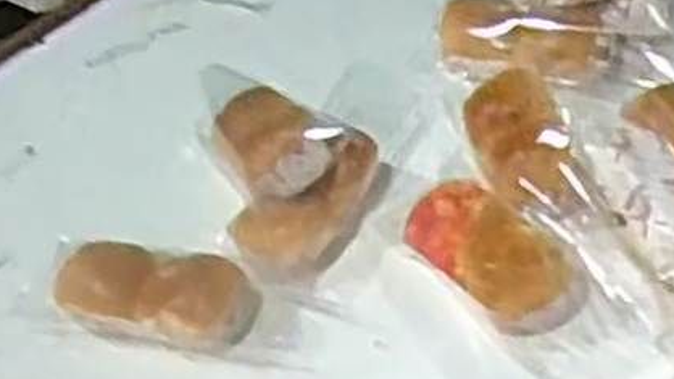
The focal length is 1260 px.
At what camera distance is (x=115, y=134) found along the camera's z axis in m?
1.095

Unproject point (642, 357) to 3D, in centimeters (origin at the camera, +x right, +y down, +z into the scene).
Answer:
(20.7, 11.3, 84.9)

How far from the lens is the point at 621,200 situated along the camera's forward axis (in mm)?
911

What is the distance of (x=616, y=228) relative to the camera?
90.2 cm

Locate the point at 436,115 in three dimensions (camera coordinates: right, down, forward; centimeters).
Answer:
(8.4, -6.2, 106.0)

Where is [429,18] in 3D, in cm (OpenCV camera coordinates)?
(8.7, -16.1, 118.5)

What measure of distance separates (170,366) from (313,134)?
0.200 metres

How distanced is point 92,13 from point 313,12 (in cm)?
21.3

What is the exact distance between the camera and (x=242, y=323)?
0.906 meters

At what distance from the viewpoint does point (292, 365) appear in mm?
880

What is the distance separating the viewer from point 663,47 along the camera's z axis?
1093 mm

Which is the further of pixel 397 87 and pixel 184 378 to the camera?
pixel 397 87

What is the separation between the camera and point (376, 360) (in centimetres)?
88.1

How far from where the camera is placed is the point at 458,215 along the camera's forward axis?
0.922 m

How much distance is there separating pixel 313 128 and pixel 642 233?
10.36 inches

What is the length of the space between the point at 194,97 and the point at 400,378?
0.379 m

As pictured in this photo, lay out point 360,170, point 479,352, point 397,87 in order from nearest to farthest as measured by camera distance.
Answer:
point 479,352, point 360,170, point 397,87

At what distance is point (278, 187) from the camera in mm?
950

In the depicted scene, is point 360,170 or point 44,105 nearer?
point 360,170

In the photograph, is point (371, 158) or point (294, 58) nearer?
point (371, 158)

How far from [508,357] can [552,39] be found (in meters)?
0.342

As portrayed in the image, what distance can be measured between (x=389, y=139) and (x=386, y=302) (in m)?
0.192

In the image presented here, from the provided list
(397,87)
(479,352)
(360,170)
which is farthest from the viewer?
(397,87)
